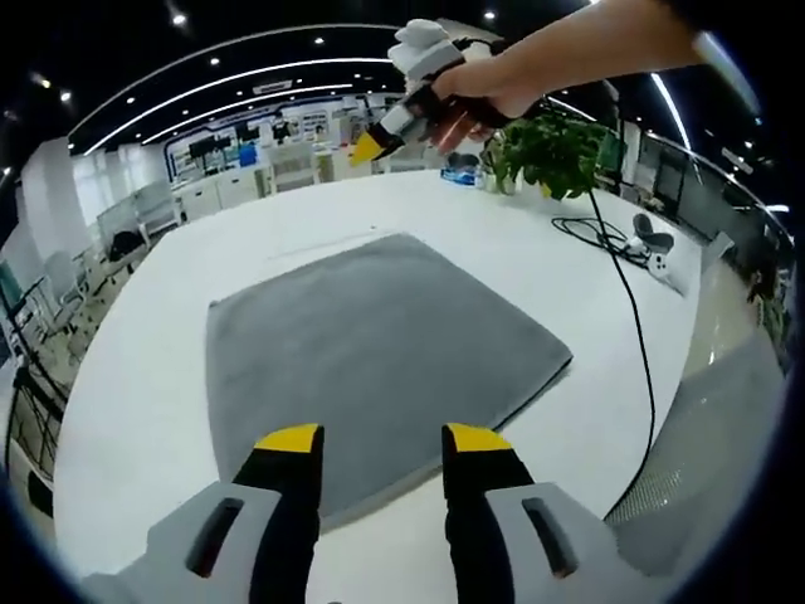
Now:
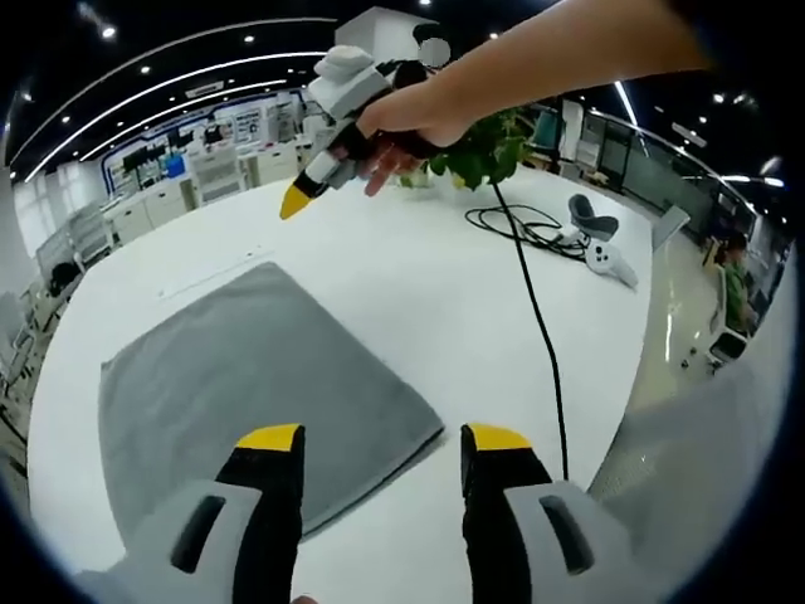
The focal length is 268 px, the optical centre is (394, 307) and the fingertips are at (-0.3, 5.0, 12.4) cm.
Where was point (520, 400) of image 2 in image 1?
[611, 354]
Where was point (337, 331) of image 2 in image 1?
[477, 285]
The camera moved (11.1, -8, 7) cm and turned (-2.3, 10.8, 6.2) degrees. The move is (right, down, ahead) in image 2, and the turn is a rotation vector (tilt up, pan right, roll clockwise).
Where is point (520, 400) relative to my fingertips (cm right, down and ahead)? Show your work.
In image 1: (611, 354)
Lens distortion: too large to triangulate
Depth by eye ≈ 23.8 cm
Right of the camera ≈ 12.7 cm
Down from the camera ≈ 9.5 cm
From the fingertips = (right, down, depth) - fingertips = (12.7, 9.5, 23.8) - (-0.3, 5.0, 12.4) = (13.0, 4.5, 11.4) cm
Would closing now pinch that exact spot? no
